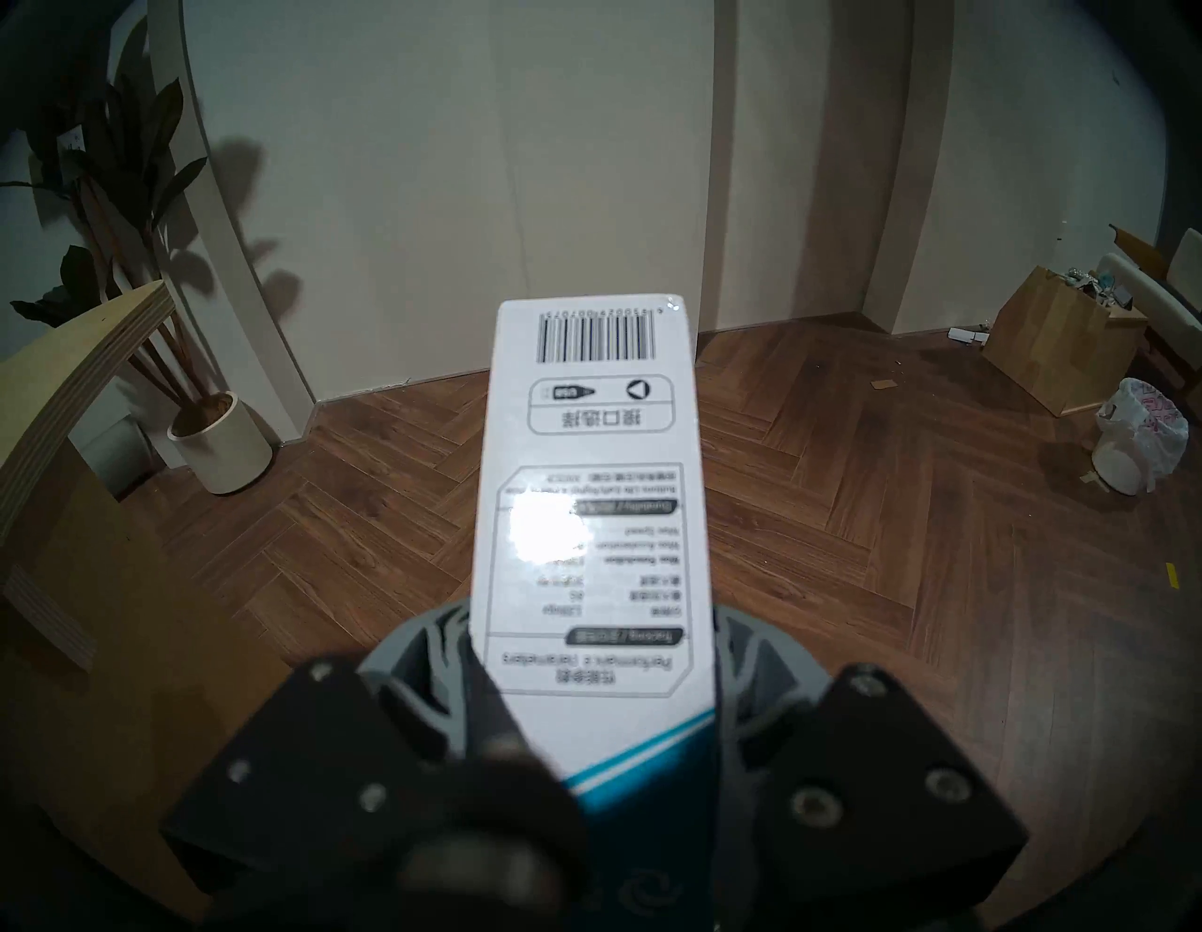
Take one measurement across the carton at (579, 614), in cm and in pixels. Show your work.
Actual size ≈ 4.4 cm
Endpoints: (469, 617), (714, 612)
Size in the image = √((714 - 469)² + (617 - 612)²) = 245 px
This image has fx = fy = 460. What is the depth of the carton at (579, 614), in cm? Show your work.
Depth = focal length · actual size / size in the image = 460 · 4.4 / 245 = 8.3 cm
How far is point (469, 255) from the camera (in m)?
1.305
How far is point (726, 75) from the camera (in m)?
1.114
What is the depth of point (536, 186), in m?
1.060
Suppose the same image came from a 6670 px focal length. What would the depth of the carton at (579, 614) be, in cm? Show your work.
Depth = focal length · actual size / size in the image = 6670 · 4.4 / 245 = 119.8 cm
